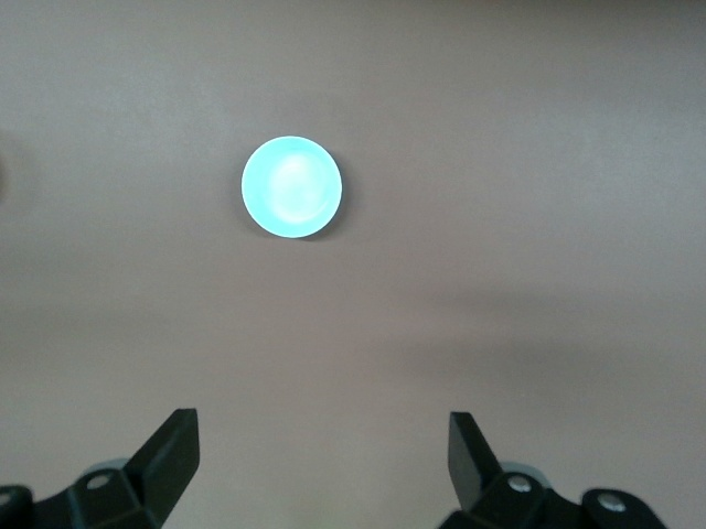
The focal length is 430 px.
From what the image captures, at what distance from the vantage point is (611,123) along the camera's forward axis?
21.00 inches

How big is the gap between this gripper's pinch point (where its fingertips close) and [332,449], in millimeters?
473

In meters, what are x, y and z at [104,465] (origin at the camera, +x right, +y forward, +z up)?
(-0.358, 0.602, -0.284)

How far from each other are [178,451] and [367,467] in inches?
20.54

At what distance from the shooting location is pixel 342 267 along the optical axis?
561 millimetres

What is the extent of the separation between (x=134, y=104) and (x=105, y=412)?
41.9cm

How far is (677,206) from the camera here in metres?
0.55

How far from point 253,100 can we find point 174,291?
0.27 meters

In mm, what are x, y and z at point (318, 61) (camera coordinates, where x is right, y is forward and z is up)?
(-46, 524, 253)

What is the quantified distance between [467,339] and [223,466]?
385 mm

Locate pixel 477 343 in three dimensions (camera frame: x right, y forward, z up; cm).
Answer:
(16.3, 57.3, -10.4)

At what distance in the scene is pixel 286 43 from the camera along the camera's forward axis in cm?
52.0

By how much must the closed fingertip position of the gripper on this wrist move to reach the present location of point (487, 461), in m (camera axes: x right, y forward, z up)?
(0.046, -0.049, 0.007)

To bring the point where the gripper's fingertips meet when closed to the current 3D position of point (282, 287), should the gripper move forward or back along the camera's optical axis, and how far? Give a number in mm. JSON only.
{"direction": "forward", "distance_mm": 402}

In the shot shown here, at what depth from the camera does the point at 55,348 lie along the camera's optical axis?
1.897 feet

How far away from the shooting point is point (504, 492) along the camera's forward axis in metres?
0.10

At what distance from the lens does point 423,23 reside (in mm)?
516

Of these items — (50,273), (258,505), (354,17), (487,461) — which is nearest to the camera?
(487,461)

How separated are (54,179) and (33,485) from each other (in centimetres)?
43.7

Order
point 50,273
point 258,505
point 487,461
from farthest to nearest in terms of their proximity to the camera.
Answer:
point 258,505 → point 50,273 → point 487,461

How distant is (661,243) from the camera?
1.814ft

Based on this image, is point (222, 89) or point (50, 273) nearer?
point (222, 89)

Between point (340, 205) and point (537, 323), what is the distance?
306mm

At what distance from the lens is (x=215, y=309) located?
22.41 inches

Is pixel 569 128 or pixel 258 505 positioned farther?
pixel 258 505

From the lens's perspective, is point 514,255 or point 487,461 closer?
point 487,461

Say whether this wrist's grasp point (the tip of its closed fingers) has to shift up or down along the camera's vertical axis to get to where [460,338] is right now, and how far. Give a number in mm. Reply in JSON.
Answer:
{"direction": "down", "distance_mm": 38}
